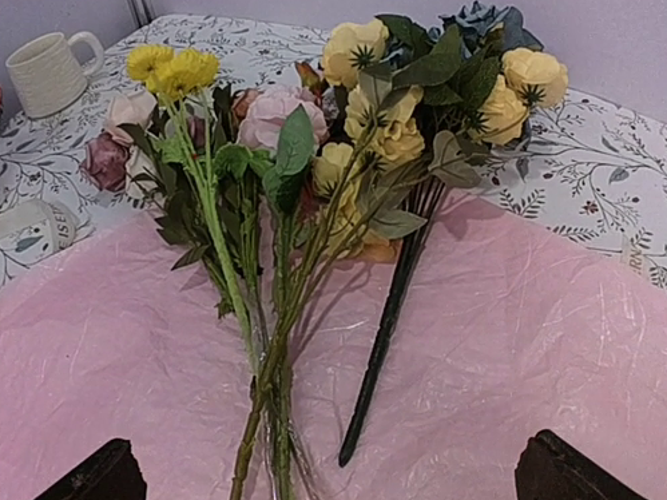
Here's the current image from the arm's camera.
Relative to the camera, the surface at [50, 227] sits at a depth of 0.369 metres.
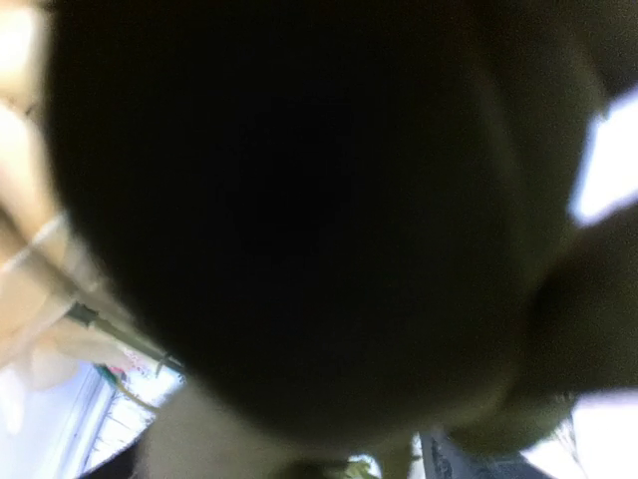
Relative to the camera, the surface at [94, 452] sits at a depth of 0.252 metres.
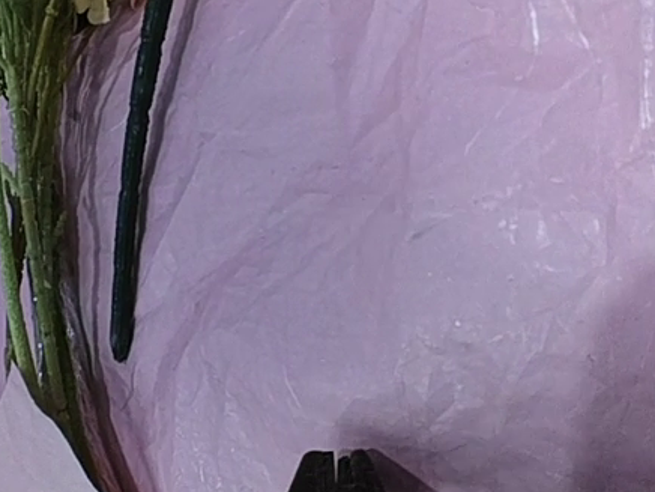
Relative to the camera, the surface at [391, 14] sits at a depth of 0.119 metres.
